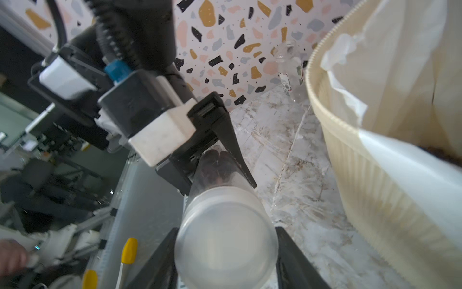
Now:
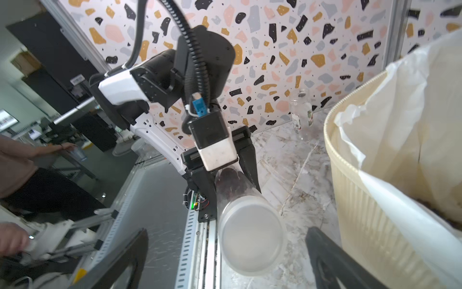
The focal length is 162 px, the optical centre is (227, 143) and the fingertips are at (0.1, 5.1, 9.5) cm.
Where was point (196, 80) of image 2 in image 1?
[107, 39]
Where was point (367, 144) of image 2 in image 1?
[367, 90]
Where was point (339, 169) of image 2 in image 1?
[331, 132]
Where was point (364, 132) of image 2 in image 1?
[363, 74]
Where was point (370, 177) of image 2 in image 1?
[372, 136]
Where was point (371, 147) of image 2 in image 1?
[373, 93]
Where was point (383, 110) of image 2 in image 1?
[389, 37]
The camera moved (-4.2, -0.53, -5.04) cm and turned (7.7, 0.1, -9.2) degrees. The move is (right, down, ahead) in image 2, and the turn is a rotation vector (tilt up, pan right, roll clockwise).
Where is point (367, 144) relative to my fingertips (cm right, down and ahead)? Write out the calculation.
Same point in image 1: (367, 90)
Lens distortion: small
With the camera's turn undone = (367, 90) rotated by (-7.7, -0.1, 9.2) degrees = (368, 135)
Shift in y = 135 − 144 = -9 px, too small to triangulate
Depth by eye ≈ 23.0 cm
Right of the camera = (x − centre x) × depth / focal length = (367 − 227) × 23.0 / 162 = 19.9 cm
Down from the camera = (y − centre y) × depth / focal length = (144 − 143) × 23.0 / 162 = 0.1 cm
Offset = (right, down, depth) − fingertips = (19.9, 0.1, 23.0) − (0.1, 5.1, 9.5) = (19.8, -5.0, 13.5) cm
Would closing now pinch that exact spot? no
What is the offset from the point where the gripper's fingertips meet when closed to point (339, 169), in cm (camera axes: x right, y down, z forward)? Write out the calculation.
Same point in image 1: (331, 132)
Lens distortion: small
With the camera's turn undone = (331, 132) rotated by (-7.7, -0.1, 9.2) degrees = (330, 171)
Shift in x = 330 − 339 = -9 px, too small to triangulate
Depth by eye ≈ 16.2 cm
Right of the camera ≈ 11.2 cm
Down from the camera ≈ 2.4 cm
Offset = (right, down, depth) − fingertips = (11.2, 2.4, 16.2) − (0.1, 5.1, 9.5) = (11.1, -2.7, 6.7) cm
Would closing now pinch that exact spot? no
